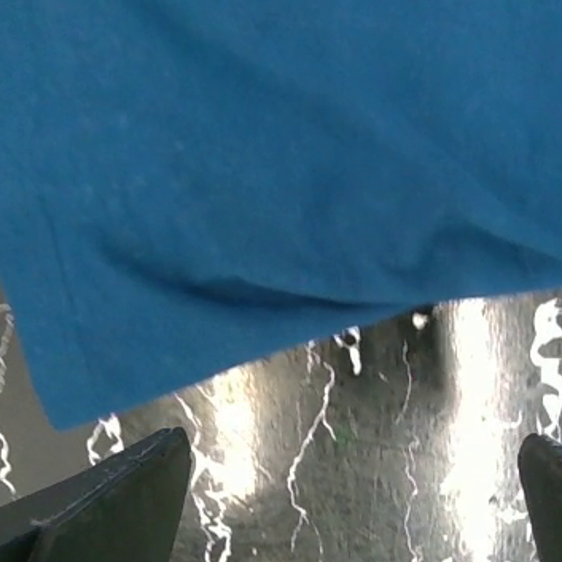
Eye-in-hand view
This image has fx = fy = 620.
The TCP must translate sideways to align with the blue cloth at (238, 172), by 0.05 meters left.
